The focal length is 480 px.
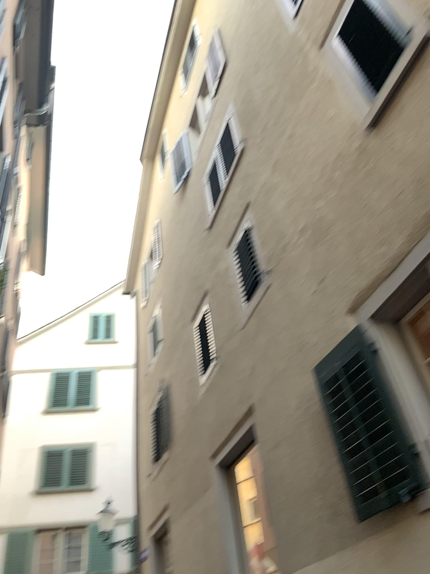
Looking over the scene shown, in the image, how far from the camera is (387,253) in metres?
3.99

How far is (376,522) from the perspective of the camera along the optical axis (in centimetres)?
374

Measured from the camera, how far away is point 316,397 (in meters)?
4.71

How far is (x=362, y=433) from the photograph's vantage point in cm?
387

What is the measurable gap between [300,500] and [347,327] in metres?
1.86

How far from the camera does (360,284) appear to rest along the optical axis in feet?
14.0

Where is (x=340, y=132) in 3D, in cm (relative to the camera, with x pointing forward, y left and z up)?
(484, -125, 154)

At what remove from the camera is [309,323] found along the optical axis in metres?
4.95

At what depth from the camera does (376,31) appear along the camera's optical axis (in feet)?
14.5

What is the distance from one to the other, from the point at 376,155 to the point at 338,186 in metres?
0.57

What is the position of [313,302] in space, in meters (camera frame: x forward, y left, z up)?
(4.92, -1.00, -0.17)

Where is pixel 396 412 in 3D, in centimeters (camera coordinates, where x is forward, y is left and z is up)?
(365, -137, -96)

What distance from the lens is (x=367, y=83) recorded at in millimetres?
4535

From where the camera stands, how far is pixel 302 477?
481cm
